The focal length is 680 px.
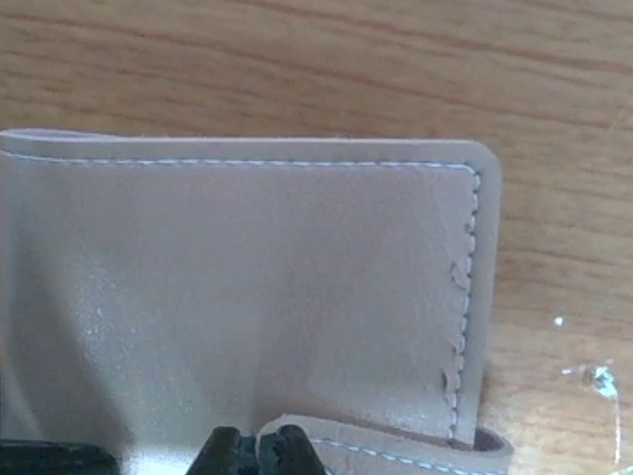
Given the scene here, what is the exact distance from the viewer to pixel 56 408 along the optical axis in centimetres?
10.1

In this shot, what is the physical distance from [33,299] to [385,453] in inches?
2.25

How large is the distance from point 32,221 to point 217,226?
0.090 feet

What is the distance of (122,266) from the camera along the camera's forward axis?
96 millimetres

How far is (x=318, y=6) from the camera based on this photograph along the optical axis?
10.6 centimetres

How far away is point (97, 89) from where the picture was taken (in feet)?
0.357

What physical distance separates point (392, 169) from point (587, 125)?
36 mm

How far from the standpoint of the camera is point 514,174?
0.112 m

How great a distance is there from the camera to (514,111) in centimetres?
11.0

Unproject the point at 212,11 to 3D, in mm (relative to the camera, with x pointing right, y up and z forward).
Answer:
(-17, 36, 106)

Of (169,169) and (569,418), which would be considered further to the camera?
(569,418)

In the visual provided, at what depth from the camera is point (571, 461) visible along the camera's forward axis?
0.404 feet

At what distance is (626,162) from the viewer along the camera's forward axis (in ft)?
0.366

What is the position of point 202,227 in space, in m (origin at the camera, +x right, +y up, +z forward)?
(-0.016, 0.001, 0.094)

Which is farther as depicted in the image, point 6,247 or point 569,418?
point 569,418

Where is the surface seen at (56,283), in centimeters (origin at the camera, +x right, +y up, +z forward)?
(-3.8, -0.7, 9.6)

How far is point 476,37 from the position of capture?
10.7cm

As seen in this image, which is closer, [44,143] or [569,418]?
[44,143]

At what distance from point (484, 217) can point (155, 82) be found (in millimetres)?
56

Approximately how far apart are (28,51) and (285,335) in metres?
0.063

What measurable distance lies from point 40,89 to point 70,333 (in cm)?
4.2
